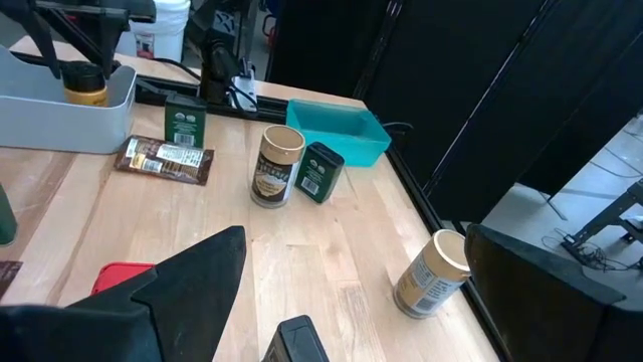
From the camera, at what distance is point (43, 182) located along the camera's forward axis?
398 millimetres

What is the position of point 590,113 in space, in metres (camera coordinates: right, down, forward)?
(1.812, -0.470, 2.187)

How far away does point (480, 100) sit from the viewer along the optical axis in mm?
1424

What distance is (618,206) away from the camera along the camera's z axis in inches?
83.99

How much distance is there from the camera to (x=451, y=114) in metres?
1.454

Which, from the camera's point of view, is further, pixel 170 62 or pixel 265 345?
pixel 170 62

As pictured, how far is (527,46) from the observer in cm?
128.2

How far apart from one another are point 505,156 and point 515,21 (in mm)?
677

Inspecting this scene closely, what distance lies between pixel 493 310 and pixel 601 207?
368.8 cm

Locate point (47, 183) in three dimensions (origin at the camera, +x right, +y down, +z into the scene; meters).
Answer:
(-0.342, 0.002, 0.398)

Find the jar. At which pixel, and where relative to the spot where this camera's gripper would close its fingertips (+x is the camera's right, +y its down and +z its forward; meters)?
(85,85), offset (-0.313, -0.141, 0.299)

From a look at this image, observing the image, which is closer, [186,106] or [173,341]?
[173,341]

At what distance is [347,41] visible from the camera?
1300 mm

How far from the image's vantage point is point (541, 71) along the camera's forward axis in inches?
53.59

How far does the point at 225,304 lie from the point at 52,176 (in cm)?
45.1

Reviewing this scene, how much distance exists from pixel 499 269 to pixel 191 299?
3.09 inches

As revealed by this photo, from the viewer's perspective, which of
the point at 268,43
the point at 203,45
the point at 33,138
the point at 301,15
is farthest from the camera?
the point at 268,43

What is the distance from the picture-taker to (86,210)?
15.27 inches
